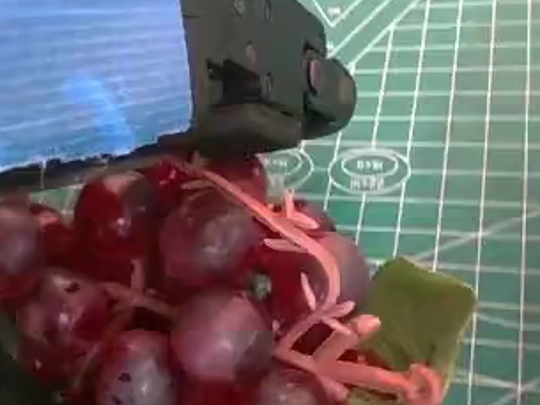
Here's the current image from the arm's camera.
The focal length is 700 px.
**Set the gripper width for the grape at (188, 329): how wide is it?**
~1.6 cm.

**How much distance separates the camera from the grape at (188, 329)?**
~11.3 cm.

